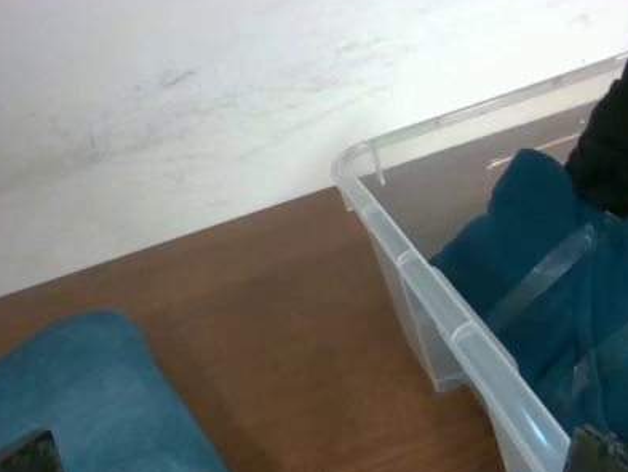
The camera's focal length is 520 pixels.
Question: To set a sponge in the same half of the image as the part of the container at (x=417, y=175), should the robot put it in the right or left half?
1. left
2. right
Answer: 2

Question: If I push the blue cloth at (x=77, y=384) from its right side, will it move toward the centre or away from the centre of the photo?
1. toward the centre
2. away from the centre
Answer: 2

